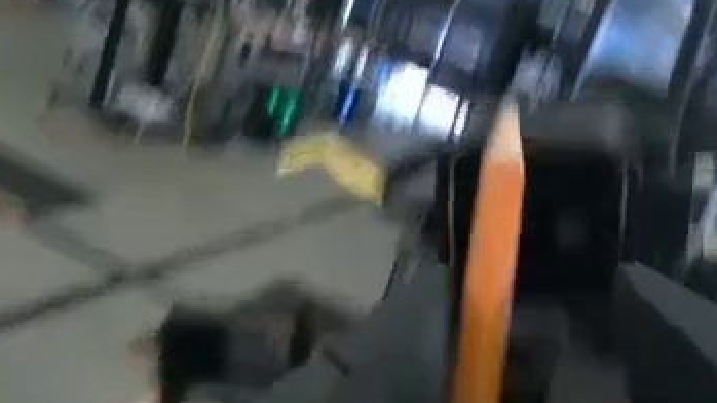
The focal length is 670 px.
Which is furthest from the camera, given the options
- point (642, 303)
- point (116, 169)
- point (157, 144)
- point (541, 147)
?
point (157, 144)

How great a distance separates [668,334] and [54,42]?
6.170m

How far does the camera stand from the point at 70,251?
111.90 inches

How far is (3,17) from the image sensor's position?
5848mm

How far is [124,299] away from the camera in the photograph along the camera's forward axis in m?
2.636

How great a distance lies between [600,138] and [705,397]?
94 millimetres

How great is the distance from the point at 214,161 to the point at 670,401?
4.495 metres

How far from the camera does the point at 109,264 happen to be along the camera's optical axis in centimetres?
284.8

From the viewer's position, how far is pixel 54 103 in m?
4.480

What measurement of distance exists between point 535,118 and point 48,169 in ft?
12.118

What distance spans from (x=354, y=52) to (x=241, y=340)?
201.45 inches

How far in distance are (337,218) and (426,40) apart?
5.452 feet

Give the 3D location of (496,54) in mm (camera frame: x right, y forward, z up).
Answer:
(213, 1001, 227)

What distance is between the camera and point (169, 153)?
14.281 feet

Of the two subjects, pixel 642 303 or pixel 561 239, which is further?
pixel 561 239

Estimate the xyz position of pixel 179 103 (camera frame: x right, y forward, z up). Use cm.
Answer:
(-114.0, 459.7, 64.3)

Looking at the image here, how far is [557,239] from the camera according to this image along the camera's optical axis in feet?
0.535

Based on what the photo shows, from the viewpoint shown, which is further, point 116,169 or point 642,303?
point 116,169

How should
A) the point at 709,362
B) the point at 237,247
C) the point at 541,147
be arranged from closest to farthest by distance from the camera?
the point at 709,362 < the point at 541,147 < the point at 237,247

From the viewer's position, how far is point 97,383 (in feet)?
7.093

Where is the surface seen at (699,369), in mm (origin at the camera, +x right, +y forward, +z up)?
(38, 70, -19)

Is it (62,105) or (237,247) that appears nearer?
(237,247)

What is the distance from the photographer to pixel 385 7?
5.030 m
